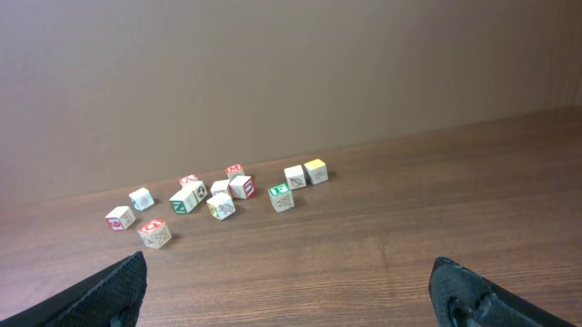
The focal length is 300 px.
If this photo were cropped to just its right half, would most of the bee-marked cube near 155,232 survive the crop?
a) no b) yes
a
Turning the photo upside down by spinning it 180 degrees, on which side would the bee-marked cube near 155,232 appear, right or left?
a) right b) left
a
